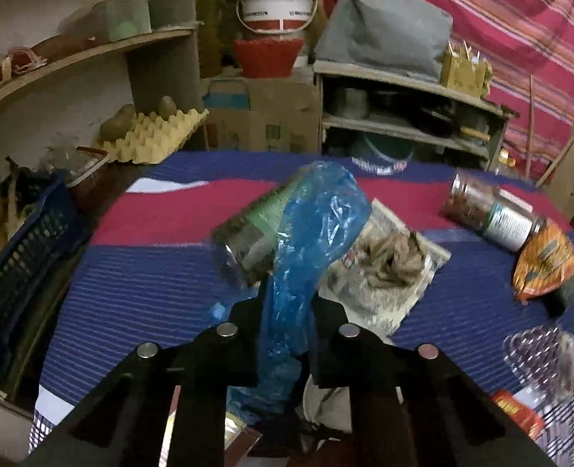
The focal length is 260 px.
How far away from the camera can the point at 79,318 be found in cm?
17.2

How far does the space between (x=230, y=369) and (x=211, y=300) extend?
143mm

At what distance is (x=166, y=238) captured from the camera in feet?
0.796

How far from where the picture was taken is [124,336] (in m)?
0.167

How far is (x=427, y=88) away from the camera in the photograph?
669 millimetres

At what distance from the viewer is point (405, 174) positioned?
312 mm

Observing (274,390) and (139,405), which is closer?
(139,405)

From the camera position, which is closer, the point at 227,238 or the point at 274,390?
the point at 274,390

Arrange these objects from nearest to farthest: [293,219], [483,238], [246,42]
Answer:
1. [293,219]
2. [483,238]
3. [246,42]

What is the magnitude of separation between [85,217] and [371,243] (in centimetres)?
47.4

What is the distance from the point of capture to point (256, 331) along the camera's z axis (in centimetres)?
8.1

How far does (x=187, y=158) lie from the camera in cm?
32.0

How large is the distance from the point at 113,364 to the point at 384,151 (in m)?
1.086

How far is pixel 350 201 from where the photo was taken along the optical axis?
103mm

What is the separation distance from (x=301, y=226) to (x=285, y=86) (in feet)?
2.229

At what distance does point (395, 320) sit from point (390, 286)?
0.100ft

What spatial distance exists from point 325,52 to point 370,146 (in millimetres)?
424

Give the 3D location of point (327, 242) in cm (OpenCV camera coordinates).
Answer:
(1.6, 0.4, 10.2)

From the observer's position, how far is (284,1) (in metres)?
0.650

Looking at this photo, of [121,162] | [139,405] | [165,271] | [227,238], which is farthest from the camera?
[121,162]

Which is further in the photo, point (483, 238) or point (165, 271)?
point (483, 238)

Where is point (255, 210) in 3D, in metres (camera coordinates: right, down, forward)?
(-0.024, -0.017, 0.194)

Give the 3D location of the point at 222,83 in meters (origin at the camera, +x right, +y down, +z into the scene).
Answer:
(-0.195, -0.448, 0.667)
